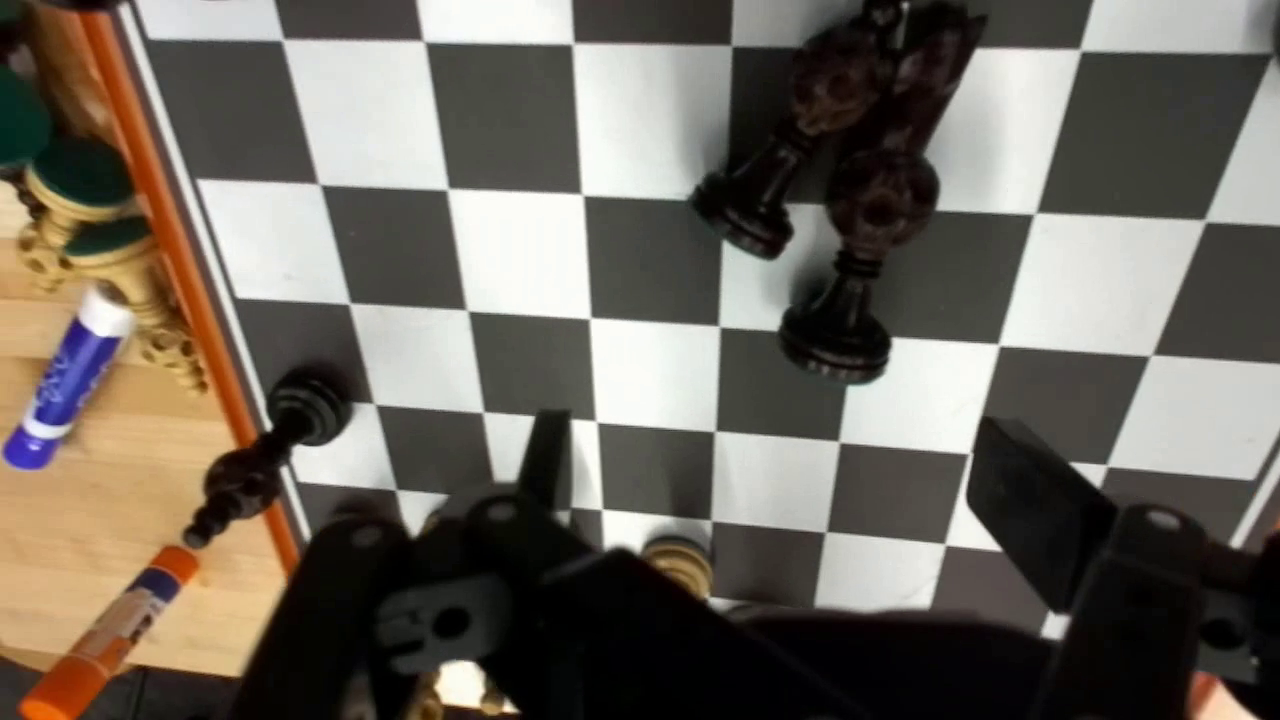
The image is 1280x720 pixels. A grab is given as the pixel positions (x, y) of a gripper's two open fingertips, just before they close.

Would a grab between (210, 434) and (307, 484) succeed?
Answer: Yes

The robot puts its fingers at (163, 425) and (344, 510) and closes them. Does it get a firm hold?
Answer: Yes

